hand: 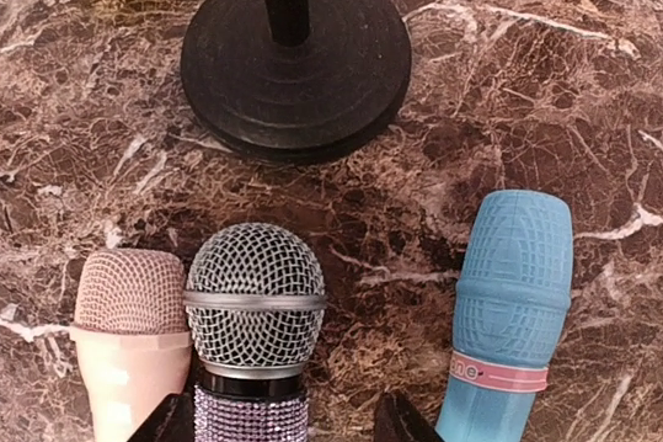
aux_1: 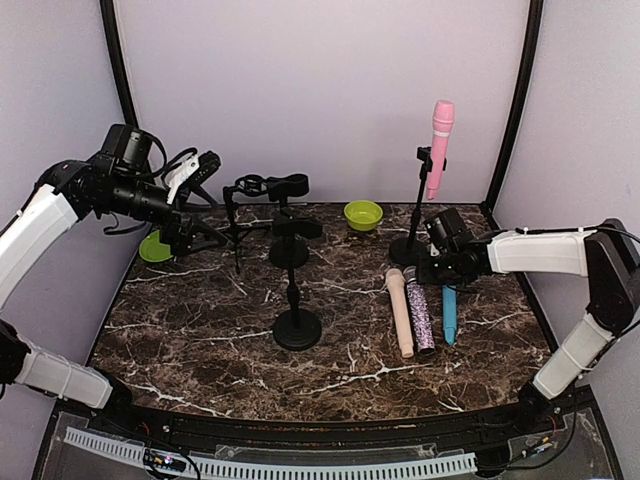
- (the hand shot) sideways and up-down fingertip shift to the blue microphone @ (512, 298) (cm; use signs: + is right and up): (7.7, 0.3)
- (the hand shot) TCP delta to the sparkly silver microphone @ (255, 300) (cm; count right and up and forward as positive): (-0.9, 0.4, 4.1)
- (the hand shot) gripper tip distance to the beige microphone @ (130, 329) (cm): 6.5
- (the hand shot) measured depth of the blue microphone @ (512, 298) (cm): 12.6
